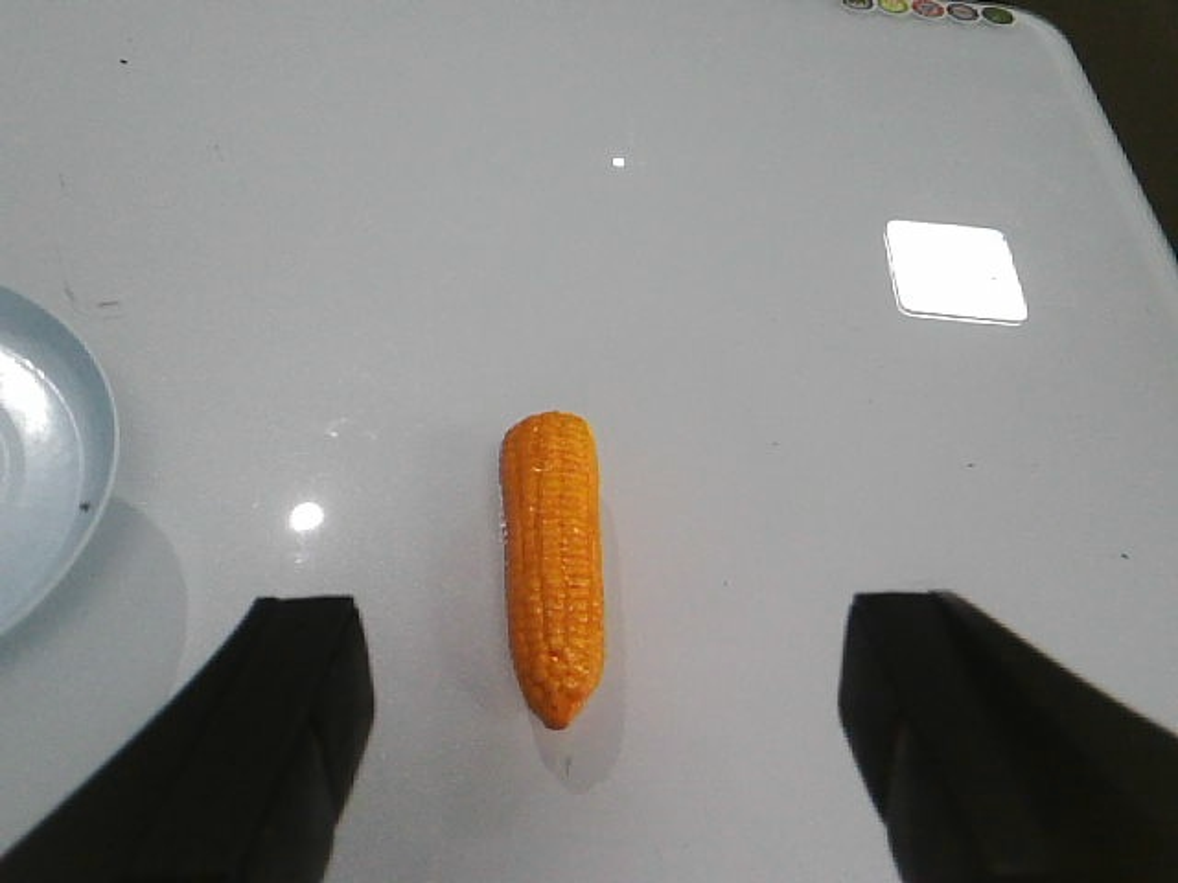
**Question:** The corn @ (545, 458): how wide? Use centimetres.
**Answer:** roughly 3.8 cm

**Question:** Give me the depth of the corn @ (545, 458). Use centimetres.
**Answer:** Close to 38.5 cm.

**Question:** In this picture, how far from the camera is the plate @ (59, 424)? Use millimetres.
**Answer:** 427 mm.

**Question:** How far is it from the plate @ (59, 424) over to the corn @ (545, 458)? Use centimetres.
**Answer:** It comes to 23.3 cm.

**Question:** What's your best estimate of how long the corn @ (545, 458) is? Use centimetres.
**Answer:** It measures roughly 13.1 cm.

